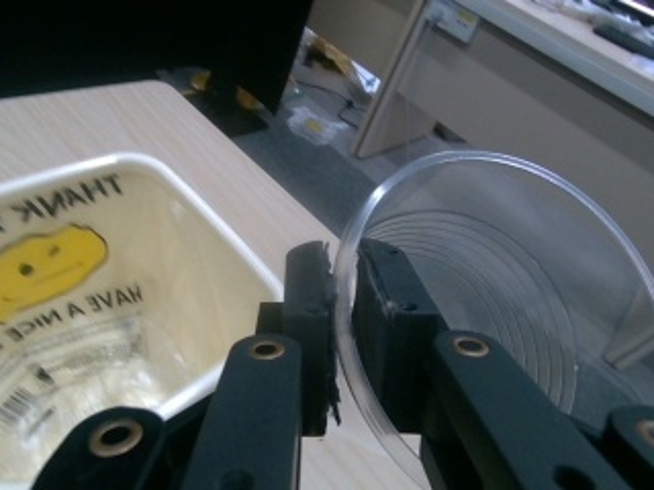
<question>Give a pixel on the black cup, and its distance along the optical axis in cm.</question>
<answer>No black cup in view, so I can't say.</answer>
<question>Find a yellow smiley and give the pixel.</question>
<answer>(x=35, y=268)</answer>
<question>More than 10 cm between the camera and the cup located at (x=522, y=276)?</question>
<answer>Yes.</answer>
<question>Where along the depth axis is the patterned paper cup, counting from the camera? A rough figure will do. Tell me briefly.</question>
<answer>I can't answer that: there isn't a patterned paper cup in the photo.</answer>
